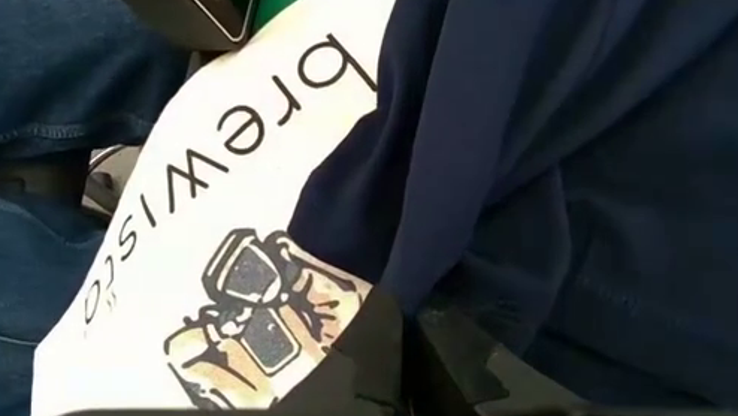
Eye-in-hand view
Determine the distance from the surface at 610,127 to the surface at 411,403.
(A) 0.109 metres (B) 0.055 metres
A
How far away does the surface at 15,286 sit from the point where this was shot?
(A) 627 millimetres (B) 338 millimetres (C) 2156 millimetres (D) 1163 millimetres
B
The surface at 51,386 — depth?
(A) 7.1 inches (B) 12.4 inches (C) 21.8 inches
A
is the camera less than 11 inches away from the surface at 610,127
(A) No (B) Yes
B
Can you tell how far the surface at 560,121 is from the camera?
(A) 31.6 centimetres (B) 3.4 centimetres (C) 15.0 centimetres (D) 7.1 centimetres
C
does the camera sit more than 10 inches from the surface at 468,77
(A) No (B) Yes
A
